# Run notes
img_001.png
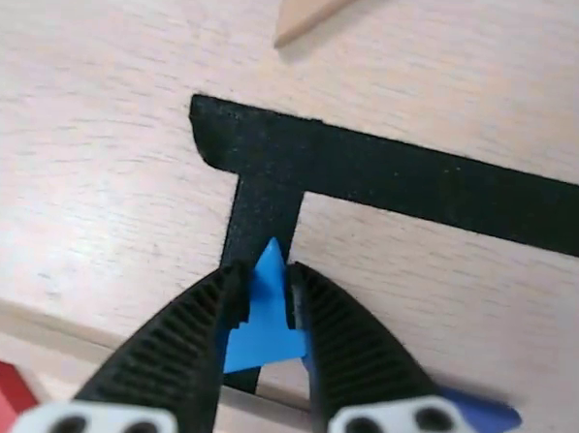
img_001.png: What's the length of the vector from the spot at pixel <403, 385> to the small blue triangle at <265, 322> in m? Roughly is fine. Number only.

0.05

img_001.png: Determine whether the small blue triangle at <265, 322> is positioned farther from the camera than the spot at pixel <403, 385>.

yes

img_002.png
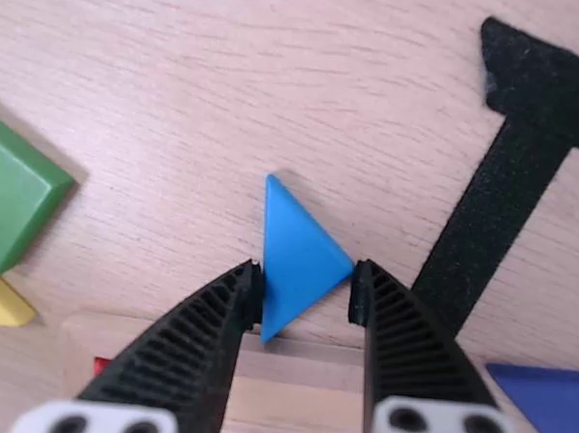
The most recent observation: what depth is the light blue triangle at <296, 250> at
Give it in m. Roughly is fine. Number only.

0.12

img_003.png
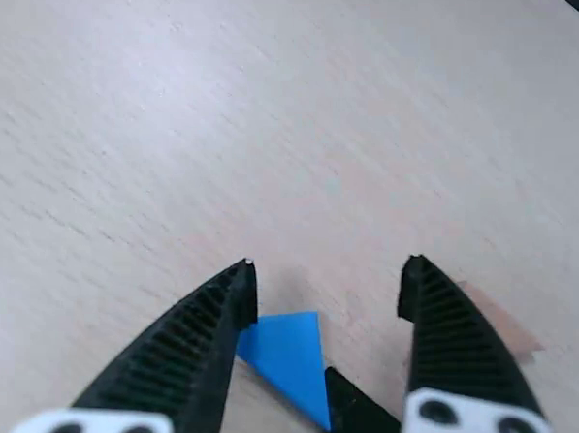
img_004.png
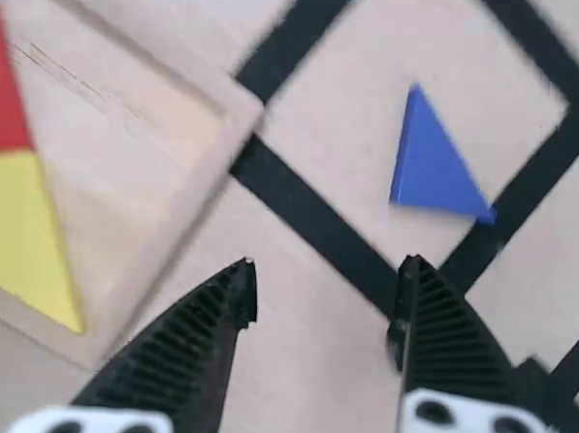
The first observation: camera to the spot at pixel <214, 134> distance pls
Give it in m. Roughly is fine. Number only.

0.12

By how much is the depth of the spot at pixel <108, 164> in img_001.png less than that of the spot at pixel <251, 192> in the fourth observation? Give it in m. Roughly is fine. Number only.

0.06

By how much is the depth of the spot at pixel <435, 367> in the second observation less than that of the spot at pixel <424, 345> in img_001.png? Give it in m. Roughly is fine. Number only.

0.04

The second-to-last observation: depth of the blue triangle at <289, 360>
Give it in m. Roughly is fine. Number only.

0.13

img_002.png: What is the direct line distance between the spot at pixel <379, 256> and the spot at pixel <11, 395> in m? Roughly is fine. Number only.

0.13

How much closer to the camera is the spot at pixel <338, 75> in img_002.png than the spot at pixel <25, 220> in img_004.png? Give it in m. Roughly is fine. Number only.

0.06

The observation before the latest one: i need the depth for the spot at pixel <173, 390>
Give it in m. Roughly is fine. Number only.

0.08

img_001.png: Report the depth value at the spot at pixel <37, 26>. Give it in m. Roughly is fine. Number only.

0.12

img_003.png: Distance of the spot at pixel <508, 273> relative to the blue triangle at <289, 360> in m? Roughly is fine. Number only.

0.09

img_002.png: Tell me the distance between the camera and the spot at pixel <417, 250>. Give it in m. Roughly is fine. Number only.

0.12

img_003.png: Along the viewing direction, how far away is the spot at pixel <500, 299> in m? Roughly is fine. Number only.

0.16

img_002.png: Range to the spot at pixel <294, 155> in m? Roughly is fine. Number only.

0.12

